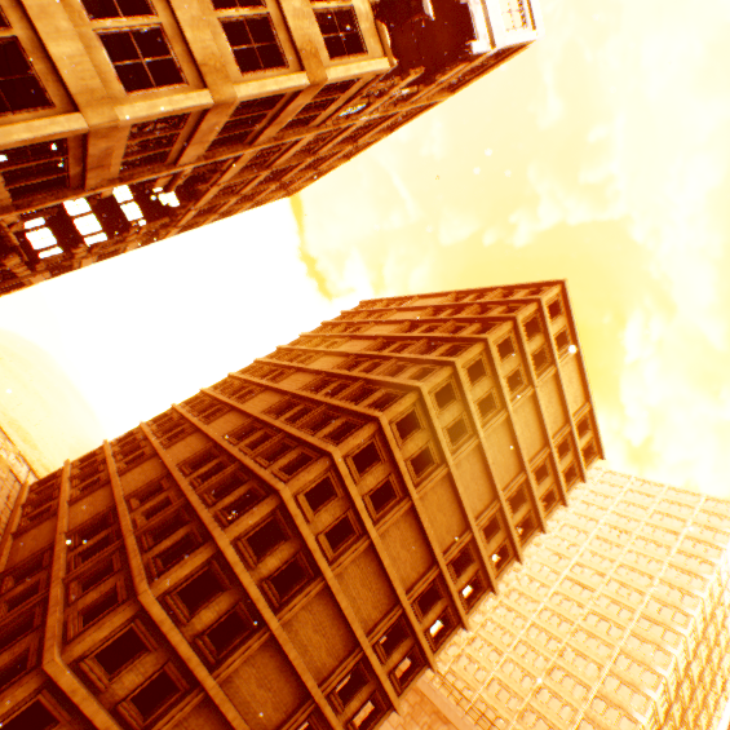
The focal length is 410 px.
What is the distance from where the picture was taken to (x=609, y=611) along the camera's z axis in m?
56.1

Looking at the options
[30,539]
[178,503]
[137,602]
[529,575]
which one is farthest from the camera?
[529,575]

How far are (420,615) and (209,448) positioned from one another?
15919mm

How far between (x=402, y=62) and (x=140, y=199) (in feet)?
72.6

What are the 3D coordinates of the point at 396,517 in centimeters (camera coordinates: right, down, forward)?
(164, 811, 2213)

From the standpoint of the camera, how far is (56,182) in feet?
40.7

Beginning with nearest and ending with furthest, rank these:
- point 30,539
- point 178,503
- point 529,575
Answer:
point 178,503 < point 30,539 < point 529,575

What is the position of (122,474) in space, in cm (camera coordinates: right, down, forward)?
(-1638, 741, 2770)

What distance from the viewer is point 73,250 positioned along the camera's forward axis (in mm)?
22033

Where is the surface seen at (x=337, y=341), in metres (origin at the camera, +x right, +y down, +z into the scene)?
(-2.54, -2.16, 38.47)

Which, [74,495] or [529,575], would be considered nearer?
[74,495]

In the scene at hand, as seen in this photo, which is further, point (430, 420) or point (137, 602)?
point (430, 420)

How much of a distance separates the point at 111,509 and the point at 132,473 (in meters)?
4.45

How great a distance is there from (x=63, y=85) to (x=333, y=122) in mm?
11047

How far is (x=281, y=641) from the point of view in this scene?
18484 mm

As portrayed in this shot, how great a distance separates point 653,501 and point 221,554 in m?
74.9

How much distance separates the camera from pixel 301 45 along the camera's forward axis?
37.6 feet

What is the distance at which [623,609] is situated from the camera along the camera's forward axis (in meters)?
55.9

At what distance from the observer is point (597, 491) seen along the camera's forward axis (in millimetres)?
74364

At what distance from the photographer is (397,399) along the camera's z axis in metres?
22.6

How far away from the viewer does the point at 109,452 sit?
32.0m

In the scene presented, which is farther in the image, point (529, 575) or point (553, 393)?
point (529, 575)

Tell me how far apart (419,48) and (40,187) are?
1652cm
